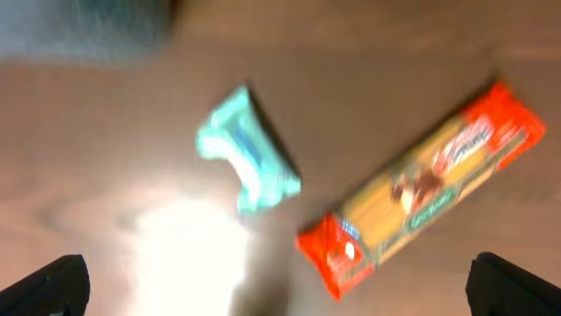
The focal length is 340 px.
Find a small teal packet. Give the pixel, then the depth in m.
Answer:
[249,152], 0.360 m

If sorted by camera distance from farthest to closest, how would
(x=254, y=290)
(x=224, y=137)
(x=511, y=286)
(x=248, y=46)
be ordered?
(x=254, y=290), (x=248, y=46), (x=224, y=137), (x=511, y=286)

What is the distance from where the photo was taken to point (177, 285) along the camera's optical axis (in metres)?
0.42

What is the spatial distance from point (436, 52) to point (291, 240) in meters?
0.29

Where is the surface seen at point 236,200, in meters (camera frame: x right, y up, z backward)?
(-0.053, -0.052, -0.412)

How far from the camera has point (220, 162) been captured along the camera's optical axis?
0.41 metres

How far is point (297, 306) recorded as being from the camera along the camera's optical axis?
1.417ft

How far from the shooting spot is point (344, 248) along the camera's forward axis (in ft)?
1.27

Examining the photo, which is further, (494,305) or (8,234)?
(8,234)

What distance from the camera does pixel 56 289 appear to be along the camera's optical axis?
80 millimetres

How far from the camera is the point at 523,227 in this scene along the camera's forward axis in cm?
42.6

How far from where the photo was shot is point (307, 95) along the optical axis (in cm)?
39.8

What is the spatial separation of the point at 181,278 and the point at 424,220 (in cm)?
30.6

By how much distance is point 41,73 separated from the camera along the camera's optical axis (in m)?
0.39

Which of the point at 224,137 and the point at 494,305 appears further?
the point at 224,137

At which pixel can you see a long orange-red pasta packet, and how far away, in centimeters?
(423, 187), 38.0 centimeters

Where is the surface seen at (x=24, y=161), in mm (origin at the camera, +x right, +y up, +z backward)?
(-305, -4, -400)

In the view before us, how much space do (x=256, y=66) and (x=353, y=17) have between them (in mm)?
127

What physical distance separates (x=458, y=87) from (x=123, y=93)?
1.304 ft
